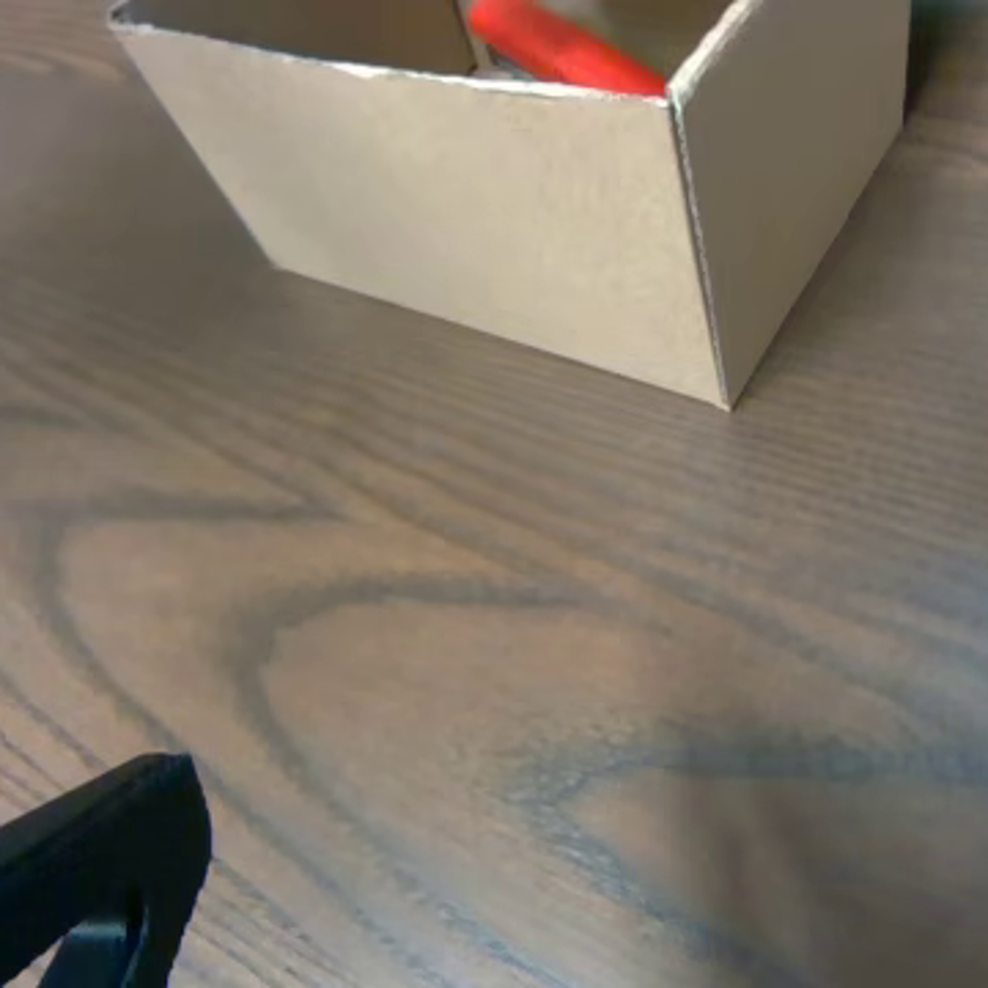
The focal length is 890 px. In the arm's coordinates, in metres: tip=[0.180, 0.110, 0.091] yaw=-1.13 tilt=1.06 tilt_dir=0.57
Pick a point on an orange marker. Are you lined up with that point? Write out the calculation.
Orange marker: at (550, 59)
Spot straight below the gripper: (726, 959)
Gap right in the image: about -0.039 m
Gap up in the image: about 0.276 m
Image right, in the arm's axes = (cos(yaw), sin(yaw)) = (cos(-1.13), sin(-1.13)) = (0.427, -0.904)
Image up, in the arm's axes = (-sin(yaw), cos(yaw)) = (0.904, 0.427)
Move = gap right * image right + gap up * image up = -0.039 * (0.427, -0.904) + 0.276 * (0.904, 0.427) = (0.233, 0.153) m
Target = tip + move = (0.180, 0.110) + (0.233, 0.153) = (0.413, 0.263) m
Length of the move = sqrt(0.233^2 + 0.153^2) = 0.279 m
Lined up (within 0.02 m)? 0.279 >= 0.02, so no
